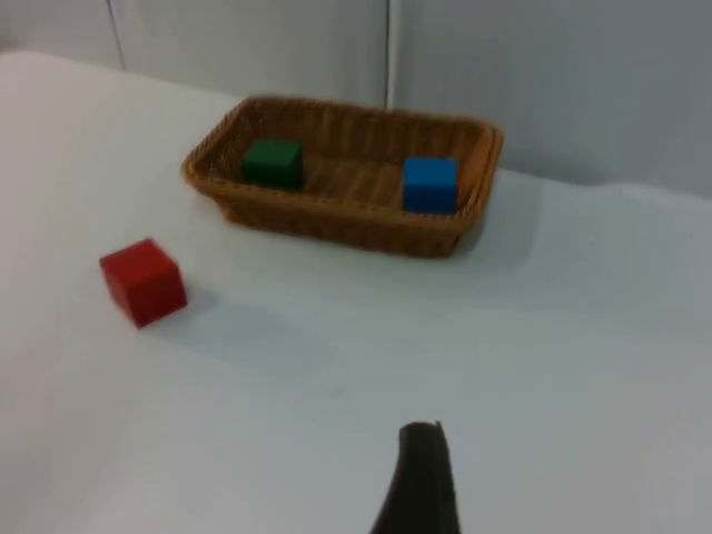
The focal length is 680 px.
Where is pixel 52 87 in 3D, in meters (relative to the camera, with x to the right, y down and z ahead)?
(-0.409, -0.271, 0.930)

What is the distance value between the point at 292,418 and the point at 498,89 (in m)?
0.443

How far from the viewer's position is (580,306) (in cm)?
59.8

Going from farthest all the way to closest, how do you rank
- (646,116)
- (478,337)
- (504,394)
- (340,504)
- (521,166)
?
(521,166), (646,116), (478,337), (504,394), (340,504)

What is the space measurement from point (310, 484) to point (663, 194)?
0.505 metres

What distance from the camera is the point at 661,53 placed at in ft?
2.139

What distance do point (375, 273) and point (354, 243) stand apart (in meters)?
0.043

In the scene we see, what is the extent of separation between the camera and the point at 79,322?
0.585m

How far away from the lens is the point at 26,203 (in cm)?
72.0

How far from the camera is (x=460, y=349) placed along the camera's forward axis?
1.829 ft

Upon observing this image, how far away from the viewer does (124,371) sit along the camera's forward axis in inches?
21.34

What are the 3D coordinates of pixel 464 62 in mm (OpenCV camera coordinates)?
(120, -244, 741)

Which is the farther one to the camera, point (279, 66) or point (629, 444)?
point (279, 66)

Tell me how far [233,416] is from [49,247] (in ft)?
0.953

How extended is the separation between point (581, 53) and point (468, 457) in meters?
0.434

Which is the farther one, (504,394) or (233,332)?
(233,332)

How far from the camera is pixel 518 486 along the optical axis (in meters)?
0.462

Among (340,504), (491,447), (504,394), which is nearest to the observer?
(340,504)

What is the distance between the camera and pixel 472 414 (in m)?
0.507

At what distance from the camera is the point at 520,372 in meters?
0.540

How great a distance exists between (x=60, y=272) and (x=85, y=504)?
0.258m

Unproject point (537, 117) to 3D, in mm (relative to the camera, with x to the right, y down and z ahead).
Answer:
(200, -185, 743)

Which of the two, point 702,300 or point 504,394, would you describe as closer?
point 504,394
